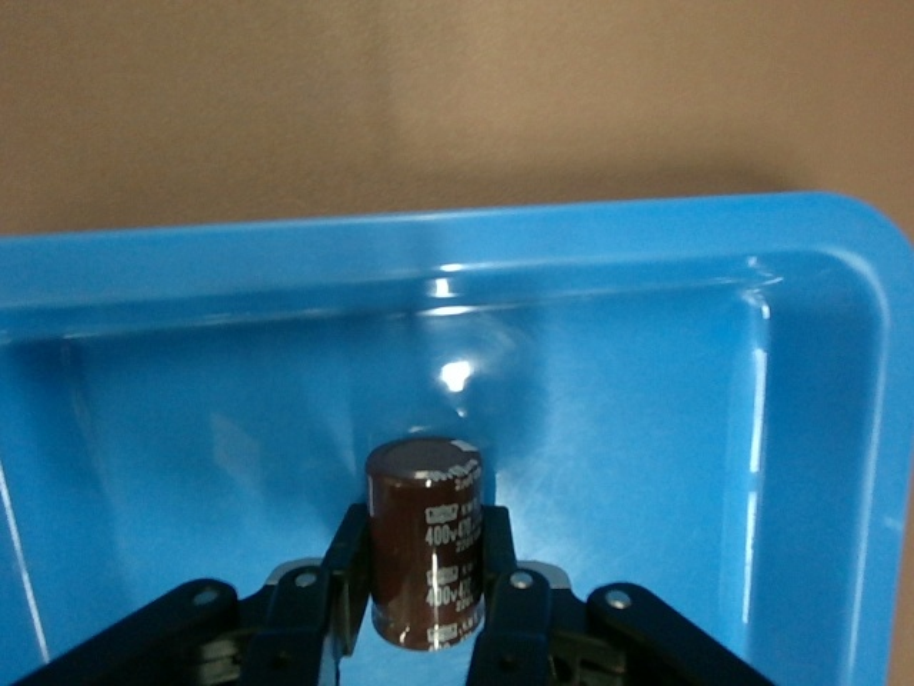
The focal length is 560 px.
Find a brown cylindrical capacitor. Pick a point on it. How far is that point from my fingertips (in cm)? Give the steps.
Where the fingertips would meet: at (426, 558), depth ≈ 16.4 cm
Brown cylindrical capacitor: at (424, 522), depth ≈ 12.9 cm
Ahead = object depth - fingertip depth = 12.9 - 16.4 = -3.5 cm
Right of the fingertips ≈ 0.2 cm
Down from the fingertips ≈ -2.2 cm
Straight-line distance = √(ahead² + right² + down²) = √((-3.5)² + 0.2² + (-2.2)²) = 4.1 cm
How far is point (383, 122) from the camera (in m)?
0.140
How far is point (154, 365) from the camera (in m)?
0.141
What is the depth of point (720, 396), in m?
0.170
